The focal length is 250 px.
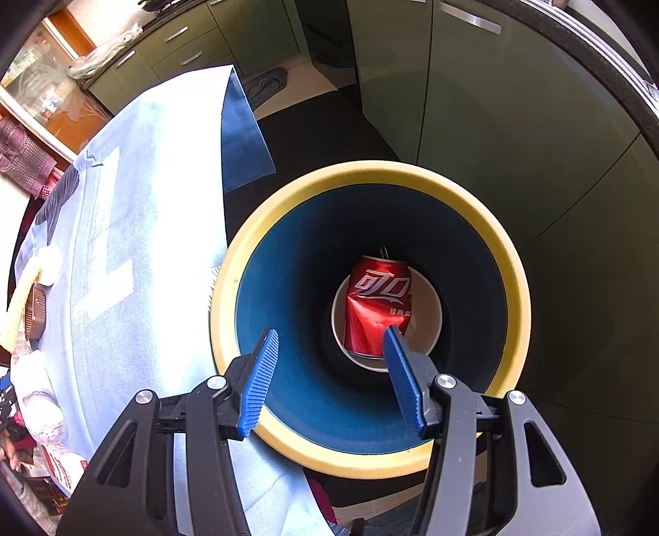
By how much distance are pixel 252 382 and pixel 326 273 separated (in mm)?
217

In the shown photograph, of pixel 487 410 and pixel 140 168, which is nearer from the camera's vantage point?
pixel 487 410

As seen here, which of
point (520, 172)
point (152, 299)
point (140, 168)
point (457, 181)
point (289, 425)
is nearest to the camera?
point (152, 299)

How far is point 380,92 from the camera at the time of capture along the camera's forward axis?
684 millimetres

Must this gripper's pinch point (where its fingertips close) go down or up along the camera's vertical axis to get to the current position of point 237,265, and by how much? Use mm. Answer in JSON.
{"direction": "up", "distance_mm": 42}

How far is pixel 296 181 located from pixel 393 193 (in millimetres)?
80

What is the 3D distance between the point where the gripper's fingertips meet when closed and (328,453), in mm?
87

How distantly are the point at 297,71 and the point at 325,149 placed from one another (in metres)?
0.867

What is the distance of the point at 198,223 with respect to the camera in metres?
0.193

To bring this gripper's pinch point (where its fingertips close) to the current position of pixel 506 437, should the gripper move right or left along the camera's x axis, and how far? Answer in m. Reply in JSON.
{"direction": "right", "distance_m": 0.055}

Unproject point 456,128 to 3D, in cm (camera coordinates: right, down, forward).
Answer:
(28.8, -32.0, 44.4)

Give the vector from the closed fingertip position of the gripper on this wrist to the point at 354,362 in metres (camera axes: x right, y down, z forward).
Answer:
(0.031, 0.068, 0.154)

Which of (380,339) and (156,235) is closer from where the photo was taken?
(156,235)

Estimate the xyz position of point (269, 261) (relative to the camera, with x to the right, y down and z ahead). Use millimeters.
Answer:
(-50, -10, 219)

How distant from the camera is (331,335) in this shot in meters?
0.295

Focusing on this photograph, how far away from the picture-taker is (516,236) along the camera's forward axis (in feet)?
1.370

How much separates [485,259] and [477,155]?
0.398 meters

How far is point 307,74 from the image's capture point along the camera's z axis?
123.5 cm

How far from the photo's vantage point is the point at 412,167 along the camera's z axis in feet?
0.589

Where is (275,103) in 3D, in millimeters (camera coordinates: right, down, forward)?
(-287, -954, 1185)

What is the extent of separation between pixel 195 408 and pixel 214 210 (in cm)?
19.7

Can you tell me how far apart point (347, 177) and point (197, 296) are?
147 mm

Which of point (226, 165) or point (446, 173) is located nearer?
point (226, 165)

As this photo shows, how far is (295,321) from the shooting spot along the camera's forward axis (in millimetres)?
281

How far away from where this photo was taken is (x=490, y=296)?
175mm

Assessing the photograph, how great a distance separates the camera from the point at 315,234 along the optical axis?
0.241 metres

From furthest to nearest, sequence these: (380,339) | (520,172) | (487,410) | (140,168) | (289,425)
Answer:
1. (520,172)
2. (380,339)
3. (140,168)
4. (289,425)
5. (487,410)
